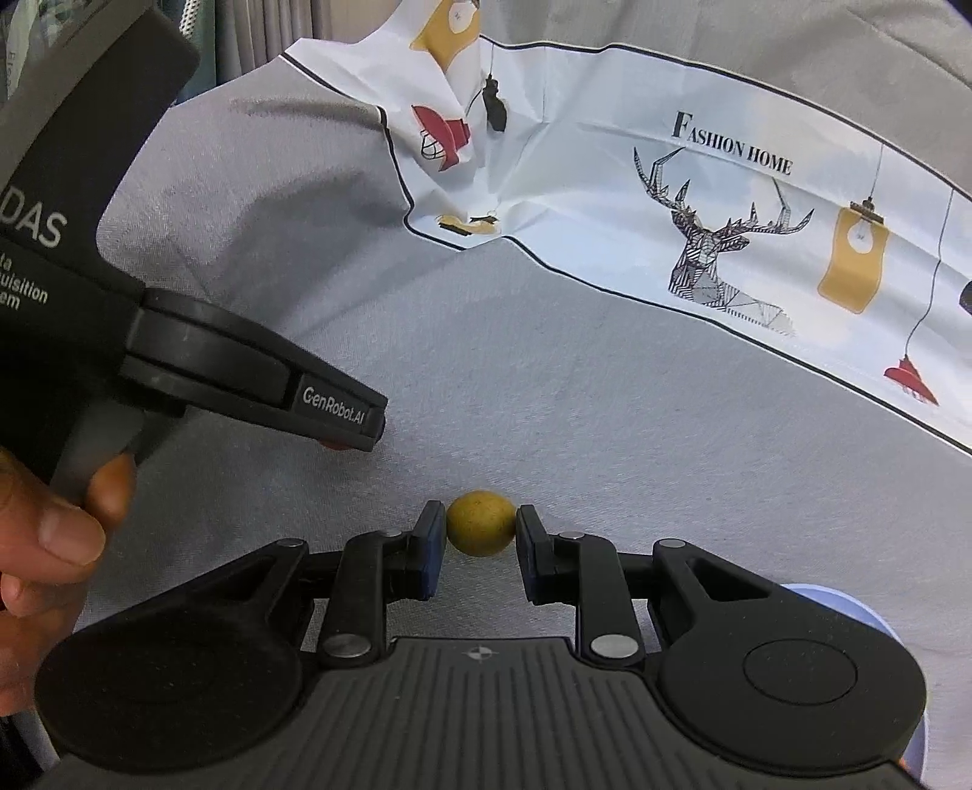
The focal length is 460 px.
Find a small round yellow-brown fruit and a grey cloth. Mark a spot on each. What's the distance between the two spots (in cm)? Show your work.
Small round yellow-brown fruit: at (480, 519), depth ≈ 13.8 cm
Grey cloth: at (639, 423), depth ≈ 26.2 cm
Gap in the image plane ≈ 9.8 cm
Depth gap = 26.2 − 13.8 = 12.4 cm
Total distance = √(gap in the image plane² + depth gap²) = √(9.8² + 12.4²) = 15.8 cm
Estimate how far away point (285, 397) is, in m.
0.101
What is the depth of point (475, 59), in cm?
31.9
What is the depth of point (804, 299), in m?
0.348
